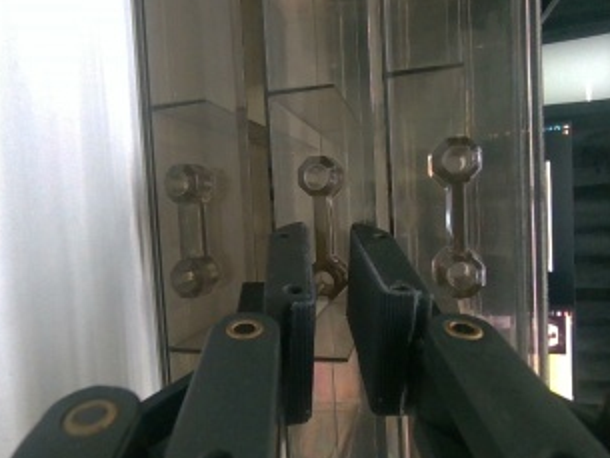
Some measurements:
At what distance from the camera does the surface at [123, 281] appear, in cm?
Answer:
The surface at [123, 281] sits about 11.7 centimeters away.
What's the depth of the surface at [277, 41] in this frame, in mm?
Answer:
The surface at [277, 41] sits about 95 millimeters away.
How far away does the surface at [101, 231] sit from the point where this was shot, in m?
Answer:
Maybe 0.111 meters.
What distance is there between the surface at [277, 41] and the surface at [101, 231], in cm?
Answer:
Just about 6.5 centimeters.
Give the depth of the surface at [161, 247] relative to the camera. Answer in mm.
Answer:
Roughly 108 millimeters.
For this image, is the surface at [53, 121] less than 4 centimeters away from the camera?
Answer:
nope
